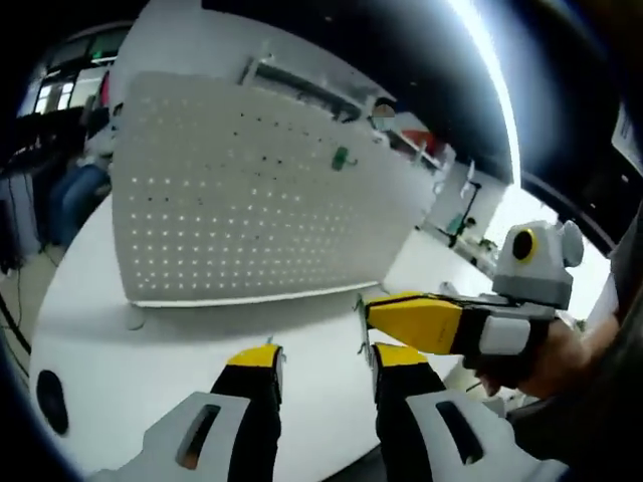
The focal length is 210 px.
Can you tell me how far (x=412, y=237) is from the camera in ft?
4.927

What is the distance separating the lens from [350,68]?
2.364m

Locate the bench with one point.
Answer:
(151, 372)

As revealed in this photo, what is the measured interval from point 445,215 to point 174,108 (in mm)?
5285

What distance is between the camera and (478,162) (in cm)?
375.9

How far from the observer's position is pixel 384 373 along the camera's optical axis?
0.243 ft

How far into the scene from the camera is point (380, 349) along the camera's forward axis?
9.4 cm

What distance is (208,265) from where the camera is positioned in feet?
1.037

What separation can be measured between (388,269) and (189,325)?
584mm

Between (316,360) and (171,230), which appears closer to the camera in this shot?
(171,230)

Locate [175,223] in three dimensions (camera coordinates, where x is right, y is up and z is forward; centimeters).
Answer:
(-21.1, 3.1, 24.9)

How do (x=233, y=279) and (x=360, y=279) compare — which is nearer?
(x=233, y=279)

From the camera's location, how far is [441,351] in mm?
87

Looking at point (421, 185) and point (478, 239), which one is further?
point (478, 239)

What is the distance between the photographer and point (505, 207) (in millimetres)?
3517

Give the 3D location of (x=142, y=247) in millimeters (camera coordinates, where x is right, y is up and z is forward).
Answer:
(-269, -3, 230)

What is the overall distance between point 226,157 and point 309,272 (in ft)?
0.980

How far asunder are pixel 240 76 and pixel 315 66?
1037mm
